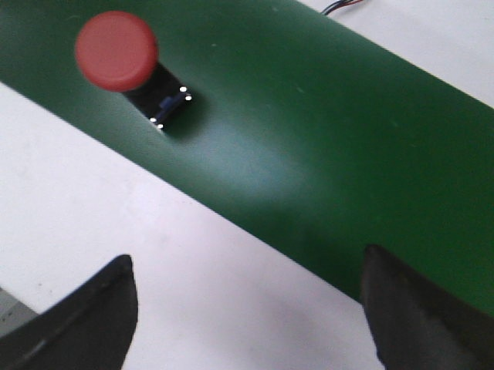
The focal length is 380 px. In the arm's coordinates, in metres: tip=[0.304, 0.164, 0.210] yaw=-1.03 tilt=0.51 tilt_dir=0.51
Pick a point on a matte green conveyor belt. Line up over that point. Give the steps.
Matte green conveyor belt: pixel (325, 144)
Going straight down, the gripper lands at: (249, 250)
Gap right in the picture ≈ 0.050 m
Gap up in the picture ≈ 0.070 m
Picture right, in the arm's axes = (cos(yaw), sin(yaw)) = (cos(-1.03), sin(-1.03)) = (0.515, -0.857)
Picture up, in the arm's axes = (-sin(yaw), cos(yaw)) = (0.857, 0.515)
Move = gap right × picture right + gap up × picture up = 0.050 × (0.515, -0.857) + 0.070 × (0.857, 0.515) = (0.086, -0.007) m
Target = tip + move = (0.304, 0.164) + (0.086, -0.007) = (0.390, 0.157) m
Length of the move = √(0.086² + (-0.007)²) = 0.086 m
Lined up before moving (within 0.02 m)? 0.086 ≥ 0.02, so no
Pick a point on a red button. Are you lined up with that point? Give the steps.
Red button: pixel (116, 44)
Going straight down, the gripper lands at: (249, 250)
Gap right in the picture ≈ -0.052 m
Gap up in the picture ≈ 0.090 m
Picture right, in the arm's axes = (cos(yaw), sin(yaw)) = (cos(-1.03), sin(-1.03)) = (0.515, -0.857)
Picture up, in the arm's axes = (-sin(yaw), cos(yaw)) = (0.857, 0.515)
Move = gap right × picture right + gap up × picture up = -0.052 × (0.515, -0.857) + 0.090 × (0.857, 0.515) = (0.050, 0.091) m
Target = tip + move = (0.304, 0.164) + (0.050, 0.091) = (0.354, 0.255) m
Length of the move = √(0.050² + 0.091²) = 0.104 m
Lined up (within 0.02 m)? 0.104 ≥ 0.02, so no
